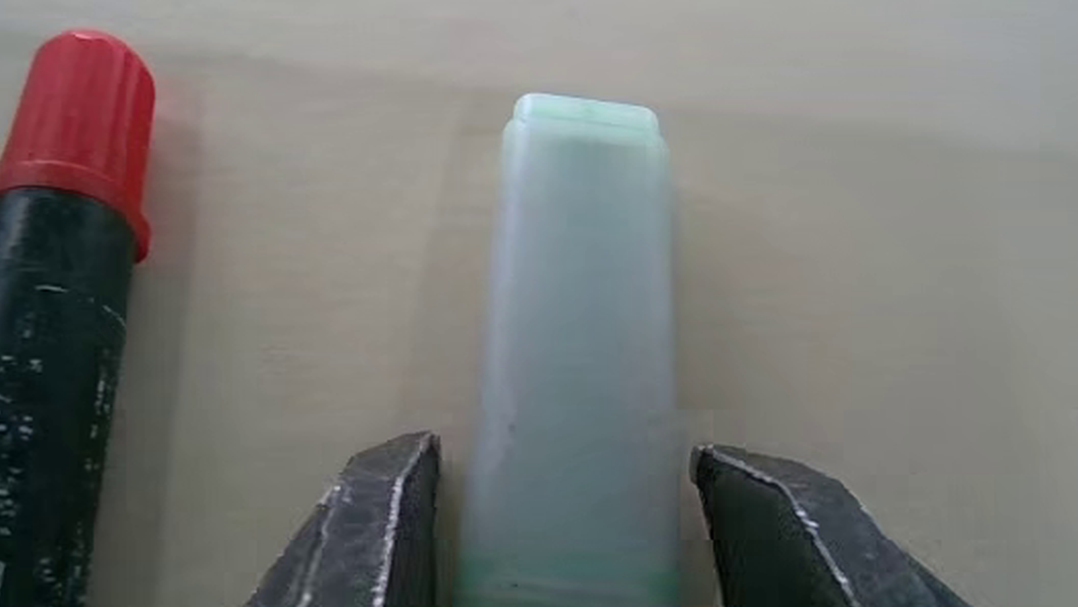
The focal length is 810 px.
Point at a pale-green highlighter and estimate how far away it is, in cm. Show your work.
Location: (569, 377)
Edge pixels: (472, 481), (679, 475)
Size in pixels = √((679 − 472)² + (481 − 475)²) = 207 px
True size ≈ 2.4 cm
Distance = focal length × true size / size in pixels = 810 × 2.4 / 207 = 9.4 cm
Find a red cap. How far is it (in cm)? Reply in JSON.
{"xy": [76, 102], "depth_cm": 10.6}
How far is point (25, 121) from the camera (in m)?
0.104
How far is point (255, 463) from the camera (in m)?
0.101
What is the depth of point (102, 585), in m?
0.091
